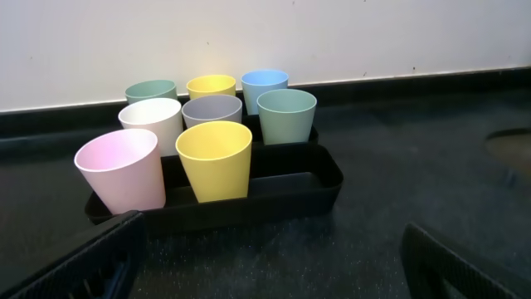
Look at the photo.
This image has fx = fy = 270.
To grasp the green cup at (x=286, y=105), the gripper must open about 6.6 cm.
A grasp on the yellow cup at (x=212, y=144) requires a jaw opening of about 6.4 cm.
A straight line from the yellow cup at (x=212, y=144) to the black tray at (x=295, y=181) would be 11.2 cm long.
